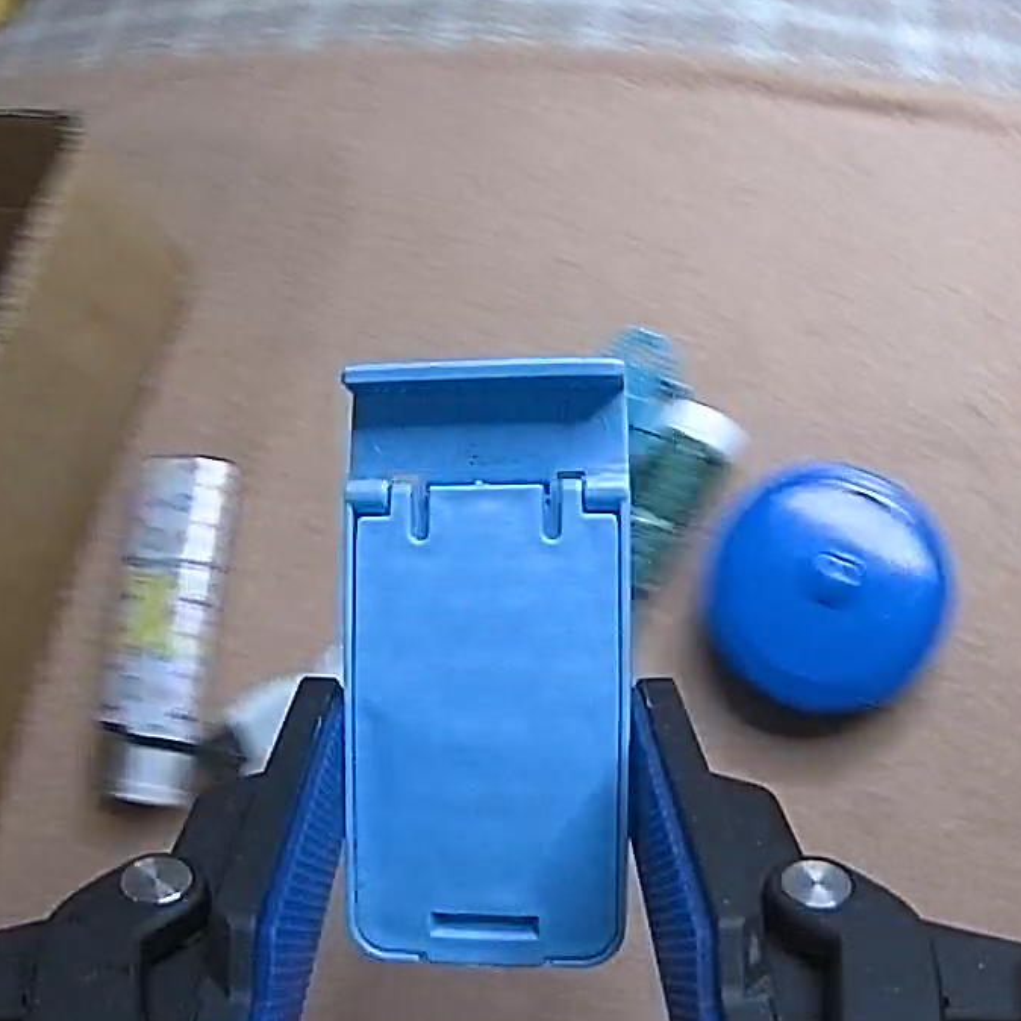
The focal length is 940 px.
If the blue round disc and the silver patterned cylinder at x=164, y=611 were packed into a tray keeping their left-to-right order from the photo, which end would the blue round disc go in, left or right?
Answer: right
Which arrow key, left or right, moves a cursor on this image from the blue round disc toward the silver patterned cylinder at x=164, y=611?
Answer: left
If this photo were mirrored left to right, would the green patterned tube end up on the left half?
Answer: yes
